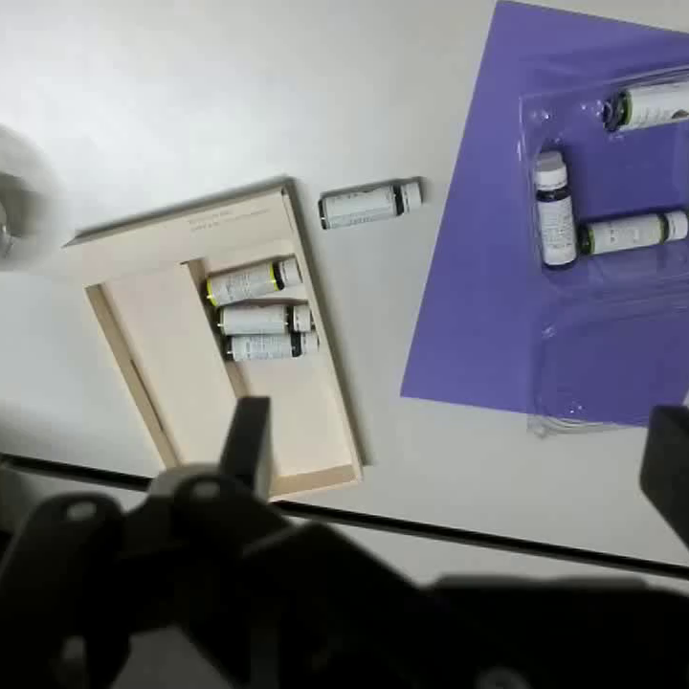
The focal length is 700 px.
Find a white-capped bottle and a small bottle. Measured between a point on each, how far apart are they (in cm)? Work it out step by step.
White-capped bottle: at (554, 204), depth: about 51.0 cm
Small bottle: at (656, 103), depth: about 48.7 cm
Difference in the image plane: about 9.0 cm
Depth difference = 51.0 - 48.7 = 2.3 cm
Total distance = sqrt(difference in the image plane^2 + depth difference^2) = sqrt(9.0^2 + 2.3^2) = 9.3 cm
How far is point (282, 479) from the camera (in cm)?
68.5
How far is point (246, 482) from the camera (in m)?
0.125
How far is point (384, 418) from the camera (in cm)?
65.7
